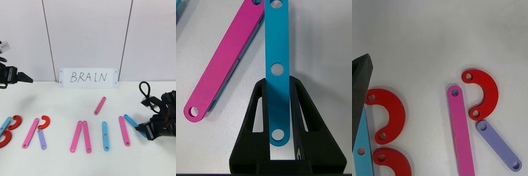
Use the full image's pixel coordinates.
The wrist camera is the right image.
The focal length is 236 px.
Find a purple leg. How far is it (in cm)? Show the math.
Position in the image: (499, 145)
Opposite edges: (478, 121), (519, 170)
Size in pixels = sqrt((519 - 478)^2 + (170 - 121)^2) = 64 px
Physical size ≈ 8.8 cm
Distance from the camera = focal length * physical size / size in pixels = 236 * 8.8 / 64 = 32.5 cm
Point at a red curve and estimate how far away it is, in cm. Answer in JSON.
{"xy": [487, 94], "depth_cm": 31.7}
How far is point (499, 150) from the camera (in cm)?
31.7
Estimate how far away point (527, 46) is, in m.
0.334
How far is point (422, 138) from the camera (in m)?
0.308
